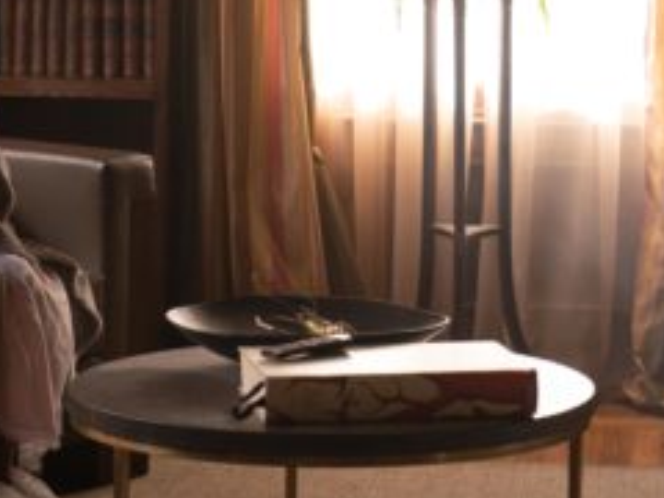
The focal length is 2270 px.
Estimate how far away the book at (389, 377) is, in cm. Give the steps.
Edge pixels: (236, 388), (538, 375)
Physical span ~ 40.3 cm
Span in the image = sqrt((538 - 236)**2 + (388 - 375)**2) = 302 px
Distance from the camera = focal length * physical span / span in the image = 2270 * 40.3 / 302 = 302.9 cm
